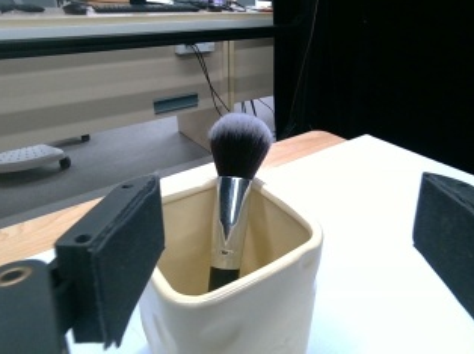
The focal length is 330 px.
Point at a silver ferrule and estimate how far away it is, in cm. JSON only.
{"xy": [234, 186], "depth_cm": 17.9}
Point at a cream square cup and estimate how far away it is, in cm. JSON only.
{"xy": [246, 318], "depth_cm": 13.4}
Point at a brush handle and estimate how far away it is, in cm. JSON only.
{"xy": [222, 276], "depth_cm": 17.7}
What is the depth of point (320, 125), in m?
1.529
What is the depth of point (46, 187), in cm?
154.7
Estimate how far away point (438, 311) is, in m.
0.245
